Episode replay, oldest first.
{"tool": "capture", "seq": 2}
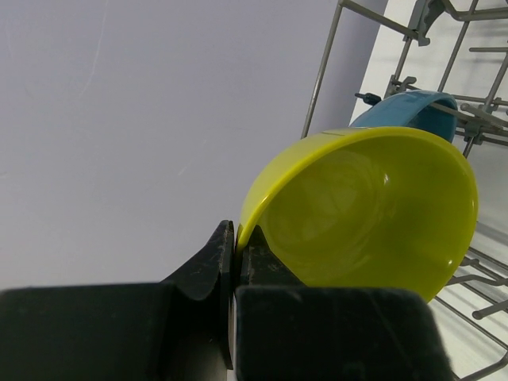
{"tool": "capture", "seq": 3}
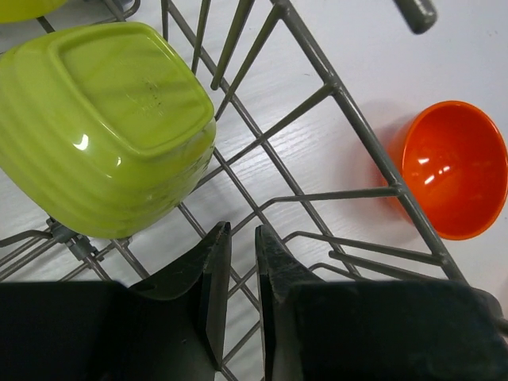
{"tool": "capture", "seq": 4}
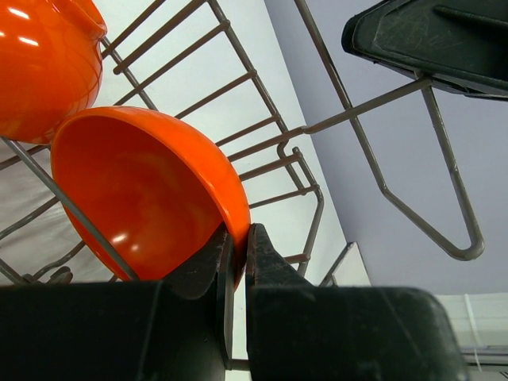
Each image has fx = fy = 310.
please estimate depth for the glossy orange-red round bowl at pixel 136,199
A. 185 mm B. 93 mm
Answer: A. 185 mm
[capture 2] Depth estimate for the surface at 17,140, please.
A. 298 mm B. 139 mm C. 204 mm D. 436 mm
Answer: A. 298 mm
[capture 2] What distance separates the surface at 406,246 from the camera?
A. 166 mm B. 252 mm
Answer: A. 166 mm
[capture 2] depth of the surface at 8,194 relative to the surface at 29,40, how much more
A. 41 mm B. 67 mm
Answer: A. 41 mm
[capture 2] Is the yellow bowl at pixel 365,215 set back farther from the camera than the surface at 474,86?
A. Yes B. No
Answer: B. No
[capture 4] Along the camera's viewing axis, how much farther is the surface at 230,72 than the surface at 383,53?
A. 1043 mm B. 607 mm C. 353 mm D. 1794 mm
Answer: C. 353 mm
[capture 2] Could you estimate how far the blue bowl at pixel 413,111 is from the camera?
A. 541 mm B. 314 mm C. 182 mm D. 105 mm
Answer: C. 182 mm
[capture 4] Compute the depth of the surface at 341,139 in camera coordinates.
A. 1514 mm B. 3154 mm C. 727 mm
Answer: C. 727 mm
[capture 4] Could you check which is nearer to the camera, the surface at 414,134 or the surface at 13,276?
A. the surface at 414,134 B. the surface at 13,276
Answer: B. the surface at 13,276
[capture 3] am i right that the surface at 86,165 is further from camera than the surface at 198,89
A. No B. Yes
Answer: A. No
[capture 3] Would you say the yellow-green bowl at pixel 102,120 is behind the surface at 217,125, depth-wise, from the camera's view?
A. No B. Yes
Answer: A. No
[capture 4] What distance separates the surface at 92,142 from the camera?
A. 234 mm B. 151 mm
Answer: B. 151 mm
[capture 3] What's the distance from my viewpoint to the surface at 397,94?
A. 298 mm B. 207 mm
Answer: A. 298 mm
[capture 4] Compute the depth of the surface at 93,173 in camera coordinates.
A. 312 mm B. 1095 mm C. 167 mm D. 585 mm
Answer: C. 167 mm
